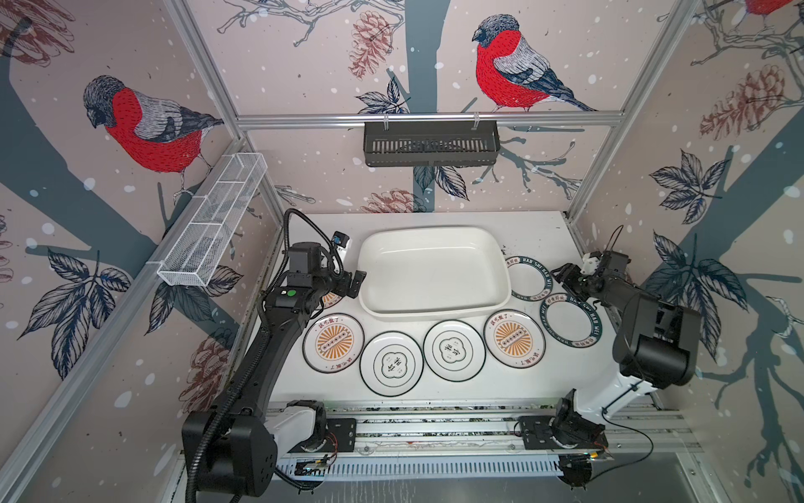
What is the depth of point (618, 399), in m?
0.557
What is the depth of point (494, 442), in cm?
74.0
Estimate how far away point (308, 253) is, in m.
0.608
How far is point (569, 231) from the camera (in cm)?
119.1
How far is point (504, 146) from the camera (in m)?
1.045
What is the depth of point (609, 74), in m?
0.871
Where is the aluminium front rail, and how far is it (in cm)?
(465, 429), 76.5 cm
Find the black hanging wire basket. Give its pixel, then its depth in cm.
(386, 143), 95.4 cm
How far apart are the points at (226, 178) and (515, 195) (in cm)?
100.4
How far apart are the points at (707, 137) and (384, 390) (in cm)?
96.7
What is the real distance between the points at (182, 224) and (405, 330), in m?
0.640
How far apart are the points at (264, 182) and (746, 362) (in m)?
1.392
